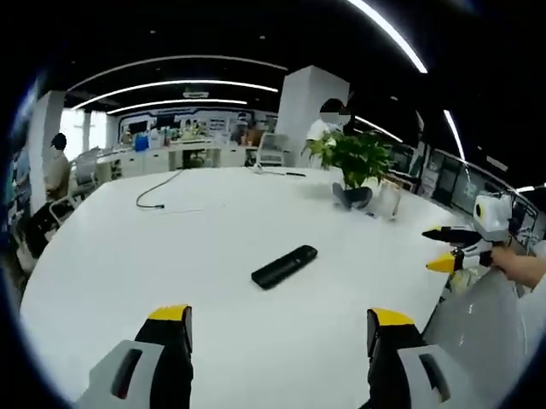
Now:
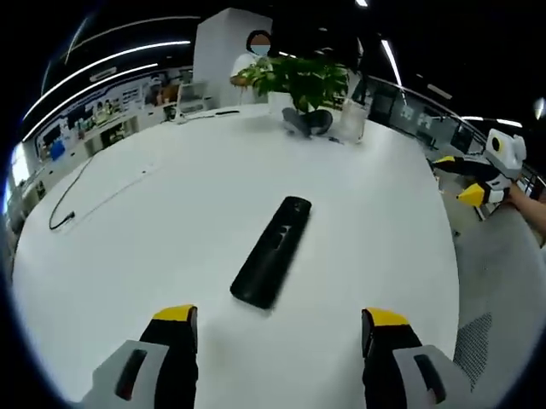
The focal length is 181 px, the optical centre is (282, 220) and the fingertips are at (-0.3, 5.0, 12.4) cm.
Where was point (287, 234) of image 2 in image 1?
[295, 264]
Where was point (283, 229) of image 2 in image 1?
[295, 261]
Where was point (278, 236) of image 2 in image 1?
[288, 262]
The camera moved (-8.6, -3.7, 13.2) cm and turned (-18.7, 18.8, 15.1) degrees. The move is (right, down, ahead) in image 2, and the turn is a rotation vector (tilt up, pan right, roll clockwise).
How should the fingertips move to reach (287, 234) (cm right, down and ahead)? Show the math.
Match in image 1: (295, 264)
Lens distortion: small
Without the rotation = (295, 264) rotated by (18.7, -18.8, -15.1) degrees = (238, 208)
Shift in x = 238 - 287 = -49 px
Pixels from centre = 238 - 282 = -44 px
Depth = (focal length · move right - pixels from centre · move ahead) / shift = (181 · (-8.6) - (-44) · 13.2) / (-49) = (-1556.6 - (-580.8)) / (-49) = -975.8 / (-49) = 19.9 cm
Right of the camera = (x - centre x) · depth / focal length = (287 - 282) · 19.9 / 181 = 0.5 cm
Down from the camera = (y - centre y) · depth / focal length = (234 - 220) · 19.9 / 181 = 1.5 cm
Offset = (right, down, depth) - fingertips = (0.5, 1.5, 19.9) - (-0.3, 5.0, 12.4) = (0.8, -3.5, 7.5) cm
Is that point where the fingertips would close? no
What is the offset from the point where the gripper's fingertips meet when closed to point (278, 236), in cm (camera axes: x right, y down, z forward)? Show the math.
Match in image 1: (288, 262)
Lens distortion: small
Without the rotation = (288, 262) rotated by (18.7, -18.8, -15.1) degrees = (231, 208)
Shift in x = 231 - 278 = -47 px
Pixels from centre = 231 - 282 = -51 px
Depth = (focal length · move right - pixels from centre · move ahead) / shift = (181 · (-8.6) - (-51) · 13.2) / (-47) = (-1556.6 - (-673.2)) / (-47) = -883.4 / (-47) = 18.8 cm
Right of the camera = (x - centre x) · depth / focal length = (278 - 282) · 18.8 / 181 = -0.4 cm
Down from the camera = (y - centre y) · depth / focal length = (236 - 220) · 18.8 / 181 = 1.7 cm
Offset = (right, down, depth) - fingertips = (-0.4, 1.7, 18.8) - (-0.3, 5.0, 12.4) = (-0.1, -3.3, 6.4) cm
Is that point where the fingertips would close? no
